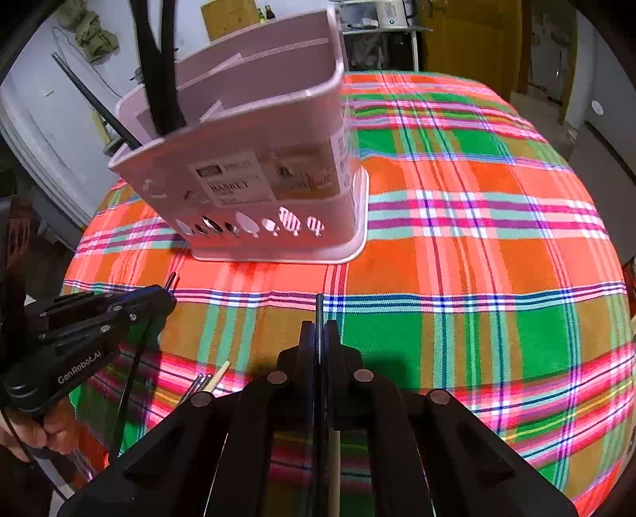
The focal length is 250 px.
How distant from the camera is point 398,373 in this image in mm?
116

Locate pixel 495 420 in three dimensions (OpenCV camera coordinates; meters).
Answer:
(0.098, 0.083, 0.086)

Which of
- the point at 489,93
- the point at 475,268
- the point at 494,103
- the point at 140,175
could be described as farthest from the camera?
the point at 489,93

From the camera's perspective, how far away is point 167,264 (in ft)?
0.635

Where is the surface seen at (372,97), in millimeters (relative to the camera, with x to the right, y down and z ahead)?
(72, -216, 252)

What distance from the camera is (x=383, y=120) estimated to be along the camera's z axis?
0.729 ft

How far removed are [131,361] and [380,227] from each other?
0.761ft

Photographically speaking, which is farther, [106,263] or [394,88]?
[394,88]

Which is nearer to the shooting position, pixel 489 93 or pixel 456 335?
pixel 456 335

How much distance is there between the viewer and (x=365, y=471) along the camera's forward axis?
9.3 cm

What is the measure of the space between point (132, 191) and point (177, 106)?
1.040 ft

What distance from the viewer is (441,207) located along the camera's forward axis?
6.19 inches

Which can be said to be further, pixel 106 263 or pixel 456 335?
pixel 106 263

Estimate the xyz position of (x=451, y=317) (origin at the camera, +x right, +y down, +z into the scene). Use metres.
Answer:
(0.077, 0.029, 0.122)

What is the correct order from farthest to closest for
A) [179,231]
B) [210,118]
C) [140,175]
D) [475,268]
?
[179,231] > [475,268] > [140,175] > [210,118]

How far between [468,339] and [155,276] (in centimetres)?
24.8

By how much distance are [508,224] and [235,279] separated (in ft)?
0.673

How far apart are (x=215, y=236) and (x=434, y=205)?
0.523ft

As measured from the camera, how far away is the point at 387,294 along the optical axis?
13.9 cm

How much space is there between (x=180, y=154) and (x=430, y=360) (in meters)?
0.163

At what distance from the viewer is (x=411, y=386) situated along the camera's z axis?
111 millimetres

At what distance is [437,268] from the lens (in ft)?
0.452

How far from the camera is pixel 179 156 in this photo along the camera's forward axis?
0.094m
